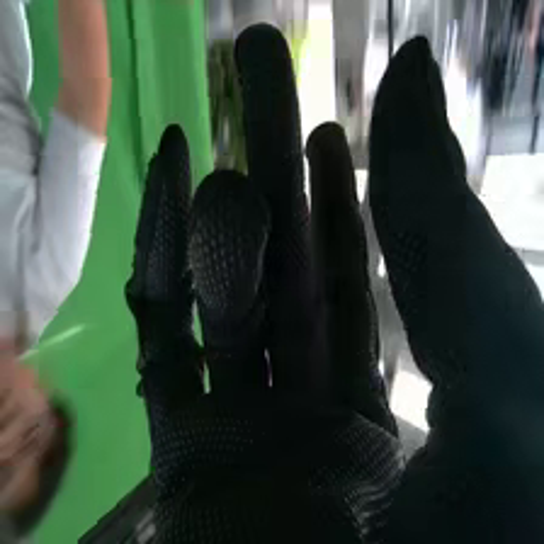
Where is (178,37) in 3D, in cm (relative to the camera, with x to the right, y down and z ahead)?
(-44.4, -60.5, 126.2)

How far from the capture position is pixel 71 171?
1.921 ft

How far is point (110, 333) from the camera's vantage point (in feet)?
3.702

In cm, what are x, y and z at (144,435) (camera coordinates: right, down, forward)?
(-60.3, 43.3, 126.6)

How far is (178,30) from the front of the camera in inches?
49.51

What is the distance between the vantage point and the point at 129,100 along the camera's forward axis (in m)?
1.165

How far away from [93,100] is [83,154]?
0.068 meters

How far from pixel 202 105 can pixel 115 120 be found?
38.3cm

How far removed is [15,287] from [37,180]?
136 mm

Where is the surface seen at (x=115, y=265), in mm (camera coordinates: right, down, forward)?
(-661, -10, 1134)

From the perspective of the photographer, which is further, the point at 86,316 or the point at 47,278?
the point at 86,316

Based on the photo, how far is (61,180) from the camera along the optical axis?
0.583 meters

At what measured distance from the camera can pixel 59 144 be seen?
57.3 cm

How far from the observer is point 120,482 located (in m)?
1.203

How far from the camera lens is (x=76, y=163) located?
58.6 cm

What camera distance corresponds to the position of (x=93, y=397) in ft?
3.592

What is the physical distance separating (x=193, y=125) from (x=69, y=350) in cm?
74.2

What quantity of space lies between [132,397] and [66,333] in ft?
1.001

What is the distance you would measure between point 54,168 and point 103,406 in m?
0.741

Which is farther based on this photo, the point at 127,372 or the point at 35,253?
the point at 127,372
